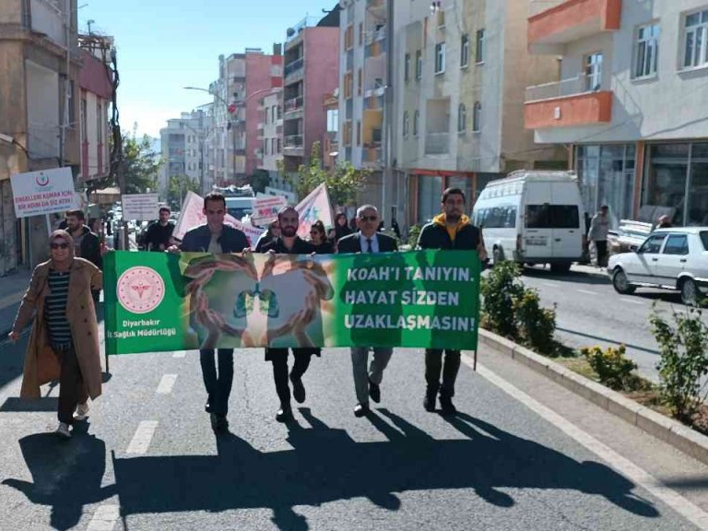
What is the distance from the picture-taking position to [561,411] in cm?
855

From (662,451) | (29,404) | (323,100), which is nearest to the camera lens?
(662,451)

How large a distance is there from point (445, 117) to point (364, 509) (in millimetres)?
40299

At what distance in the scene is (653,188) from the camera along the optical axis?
92.1ft

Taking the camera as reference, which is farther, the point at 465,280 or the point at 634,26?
the point at 634,26

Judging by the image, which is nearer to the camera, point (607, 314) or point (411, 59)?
point (607, 314)

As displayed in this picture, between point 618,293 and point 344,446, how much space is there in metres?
14.4

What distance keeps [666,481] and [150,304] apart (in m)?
4.09

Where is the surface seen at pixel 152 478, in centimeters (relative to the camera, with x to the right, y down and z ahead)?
(-139, 148, 637)

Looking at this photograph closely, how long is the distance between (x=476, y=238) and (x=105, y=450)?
11.8ft

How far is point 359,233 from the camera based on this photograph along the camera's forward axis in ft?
27.1

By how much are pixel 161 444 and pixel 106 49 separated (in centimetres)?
3327

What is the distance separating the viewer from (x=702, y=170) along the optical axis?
25473 mm

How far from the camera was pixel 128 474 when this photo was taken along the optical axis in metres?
6.47

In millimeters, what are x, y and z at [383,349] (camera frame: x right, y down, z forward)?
(259, 745, 8317)

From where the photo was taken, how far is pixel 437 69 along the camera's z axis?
1740 inches

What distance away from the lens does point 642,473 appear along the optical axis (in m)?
6.71

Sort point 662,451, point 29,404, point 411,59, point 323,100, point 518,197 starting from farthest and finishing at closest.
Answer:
point 323,100
point 411,59
point 518,197
point 29,404
point 662,451

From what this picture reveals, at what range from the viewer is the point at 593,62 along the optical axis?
31.9m

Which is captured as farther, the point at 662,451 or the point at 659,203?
the point at 659,203

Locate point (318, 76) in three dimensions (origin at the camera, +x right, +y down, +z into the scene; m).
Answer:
(-2.79, -14.77, 73.05)

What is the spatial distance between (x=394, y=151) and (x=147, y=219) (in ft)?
76.7

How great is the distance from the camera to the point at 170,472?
6.52 meters
